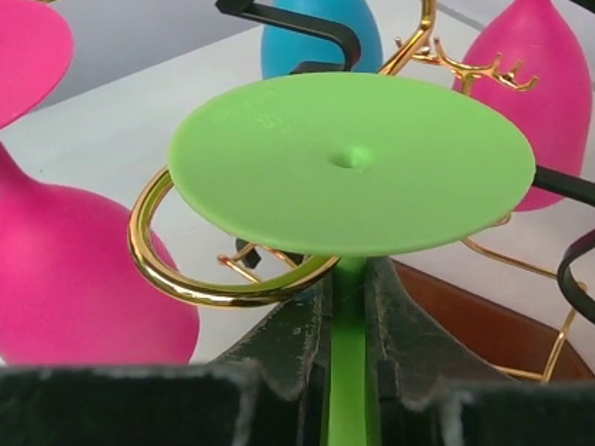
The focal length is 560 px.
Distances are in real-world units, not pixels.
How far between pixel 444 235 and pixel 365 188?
0.067ft

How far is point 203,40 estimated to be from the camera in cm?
77.2

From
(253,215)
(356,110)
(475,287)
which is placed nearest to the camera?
(253,215)

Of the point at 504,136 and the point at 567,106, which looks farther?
the point at 567,106

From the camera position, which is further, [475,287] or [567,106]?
[475,287]

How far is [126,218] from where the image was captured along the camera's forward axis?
0.772 feet

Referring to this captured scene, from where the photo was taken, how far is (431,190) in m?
0.104

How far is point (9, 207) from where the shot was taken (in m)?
0.202

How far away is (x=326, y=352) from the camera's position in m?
0.096

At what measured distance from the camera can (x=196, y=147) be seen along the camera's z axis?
0.383ft

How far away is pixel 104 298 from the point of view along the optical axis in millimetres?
217

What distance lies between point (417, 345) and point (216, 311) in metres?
0.361

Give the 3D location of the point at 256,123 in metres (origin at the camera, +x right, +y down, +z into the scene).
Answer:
(-0.009, -0.023, 0.126)

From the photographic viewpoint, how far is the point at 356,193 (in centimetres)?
10.5

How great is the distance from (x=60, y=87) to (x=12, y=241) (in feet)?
1.885

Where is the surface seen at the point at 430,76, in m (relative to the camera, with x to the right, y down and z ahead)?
(0.149, -0.165, 0.606)

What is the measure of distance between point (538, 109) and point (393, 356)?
0.236m

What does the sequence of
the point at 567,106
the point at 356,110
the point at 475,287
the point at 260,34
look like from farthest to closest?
the point at 260,34, the point at 475,287, the point at 567,106, the point at 356,110

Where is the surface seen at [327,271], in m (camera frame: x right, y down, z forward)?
(0.007, 0.010, 0.120)

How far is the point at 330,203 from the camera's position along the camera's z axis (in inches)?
4.05

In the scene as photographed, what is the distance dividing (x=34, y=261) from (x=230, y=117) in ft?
0.378

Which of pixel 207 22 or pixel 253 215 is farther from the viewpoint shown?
pixel 207 22

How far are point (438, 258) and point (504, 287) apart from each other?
0.055 m
